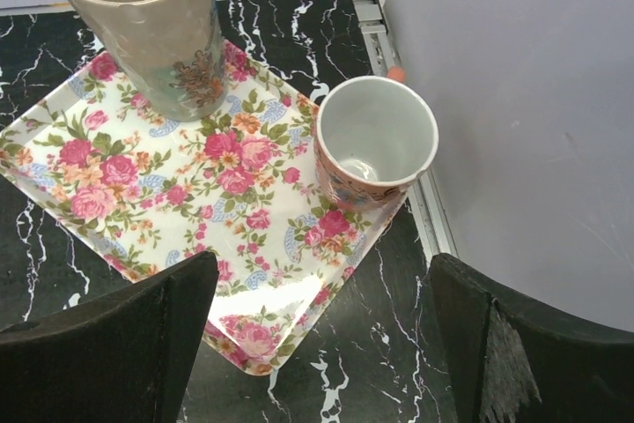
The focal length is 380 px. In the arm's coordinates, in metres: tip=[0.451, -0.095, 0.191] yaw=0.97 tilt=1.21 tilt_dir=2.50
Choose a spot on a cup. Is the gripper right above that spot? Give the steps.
Cup: at (375, 131)
Going straight down, the gripper lands at: (307, 306)
Offset right in the picture ≈ 0.049 m
Offset up in the picture ≈ 0.128 m
Picture right, in the arm's axes = (cos(yaw), sin(yaw)) = (cos(0.97), sin(0.97)) = (0.565, 0.825)
Picture up, in the arm's axes = (-sin(yaw), cos(yaw)) = (-0.825, 0.565)
Move = offset right × picture right + offset up × picture up = 0.049 × (0.565, 0.825) + 0.128 × (-0.825, 0.565) = (-0.078, 0.113) m
Target = tip + move = (0.451, -0.095) + (-0.078, 0.113) = (0.373, 0.018) m
Length of the move = √((-0.078)² + 0.113²) = 0.137 m
Lined up (within 0.02 m)? 0.137 ≥ 0.02, so no
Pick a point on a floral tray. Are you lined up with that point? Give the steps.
Floral tray: at (165, 189)
Going straight down, the gripper lands at: (307, 306)
Offset right in the picture ≈ -0.122 m
Offset up in the picture ≈ 0.096 m
Picture right, in the arm's axes = (cos(yaw), sin(yaw)) = (cos(0.97), sin(0.97)) = (0.565, 0.825)
Picture up, in the arm's axes = (-sin(yaw), cos(yaw)) = (-0.825, 0.565)
Move = offset right × picture right + offset up × picture up = -0.122 × (0.565, 0.825) + 0.096 × (-0.825, 0.565) = (-0.148, -0.046) m
Target = tip + move = (0.451, -0.095) + (-0.148, -0.046) = (0.303, -0.141) m
Length of the move = √((-0.148)² + (-0.046)²) = 0.155 m
Lined up (within 0.02 m)? 0.155 ≥ 0.02, so no
